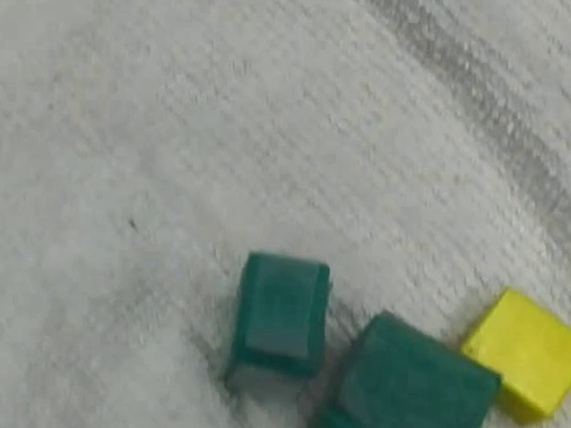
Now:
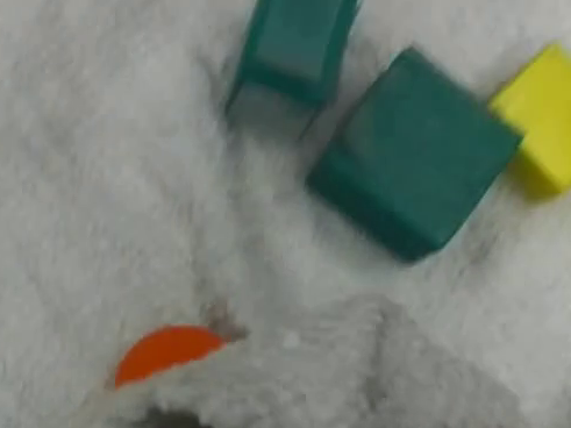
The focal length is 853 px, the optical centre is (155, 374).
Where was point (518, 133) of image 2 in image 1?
[496, 373]
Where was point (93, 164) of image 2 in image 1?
out of view
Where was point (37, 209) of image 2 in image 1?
out of view
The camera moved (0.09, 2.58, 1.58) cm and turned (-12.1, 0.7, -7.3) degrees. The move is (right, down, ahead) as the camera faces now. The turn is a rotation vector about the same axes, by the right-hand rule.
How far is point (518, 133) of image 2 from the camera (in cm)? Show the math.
Same point in image 1: (496, 373)
Lens distortion: small
Without the rotation = (496, 373) rotated by (12.1, -0.7, 7.3) degrees = (499, 235)
Parallax in y = 235 - 133 = 102 px
Pixels from centre = 235 - 374 = -139 px
Depth = (focal length * move down - pixels from centre * move ahead) / parallax = (853 * 2.58 - (-139) * 1.58) / 102 = (2200.74 - (-219.62)) / 102 = 2420.36 / 102 = 23.7 cm
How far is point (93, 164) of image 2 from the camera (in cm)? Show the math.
Same point in image 1: out of view, so can't triangulate
Depth ~ 24.3 cm
